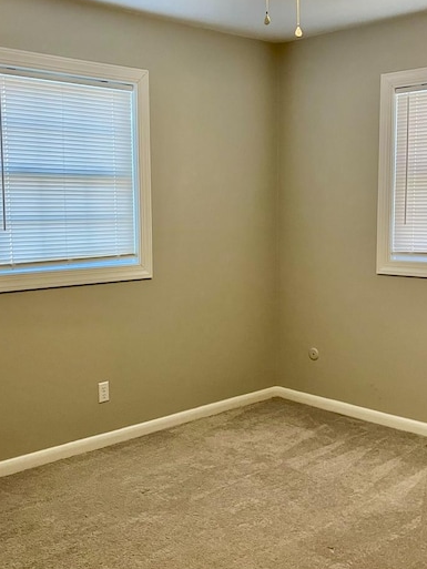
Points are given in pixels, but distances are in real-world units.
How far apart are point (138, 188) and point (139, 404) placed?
137cm

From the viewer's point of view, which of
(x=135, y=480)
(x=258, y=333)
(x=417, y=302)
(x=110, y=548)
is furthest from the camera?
(x=258, y=333)

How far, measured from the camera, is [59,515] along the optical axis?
309 cm

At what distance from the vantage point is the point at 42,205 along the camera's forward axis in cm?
364

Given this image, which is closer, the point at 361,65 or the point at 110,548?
the point at 110,548

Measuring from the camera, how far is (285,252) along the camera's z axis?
4877mm

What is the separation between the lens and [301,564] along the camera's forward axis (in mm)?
2643

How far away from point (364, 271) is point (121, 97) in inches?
76.1

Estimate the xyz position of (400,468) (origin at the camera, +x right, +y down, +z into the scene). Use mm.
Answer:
(1038, 1020, 3593)

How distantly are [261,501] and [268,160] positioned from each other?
8.39ft

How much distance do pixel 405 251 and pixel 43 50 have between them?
247 centimetres

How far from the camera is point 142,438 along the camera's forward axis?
412 centimetres

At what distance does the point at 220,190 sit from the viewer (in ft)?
14.8

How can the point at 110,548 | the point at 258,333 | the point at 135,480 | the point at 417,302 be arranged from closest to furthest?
the point at 110,548 → the point at 135,480 → the point at 417,302 → the point at 258,333

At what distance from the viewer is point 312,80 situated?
458cm

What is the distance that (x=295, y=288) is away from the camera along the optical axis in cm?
483

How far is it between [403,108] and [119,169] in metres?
1.83

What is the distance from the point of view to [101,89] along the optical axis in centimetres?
386

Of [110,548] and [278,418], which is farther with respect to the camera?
[278,418]

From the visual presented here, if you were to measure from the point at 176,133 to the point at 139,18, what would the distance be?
721 mm

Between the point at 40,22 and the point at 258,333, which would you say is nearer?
the point at 40,22

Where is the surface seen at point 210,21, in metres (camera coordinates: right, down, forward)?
(-0.02, -1.65, 4.12)

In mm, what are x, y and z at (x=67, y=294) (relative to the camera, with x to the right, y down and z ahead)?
(-847, 58, 3789)
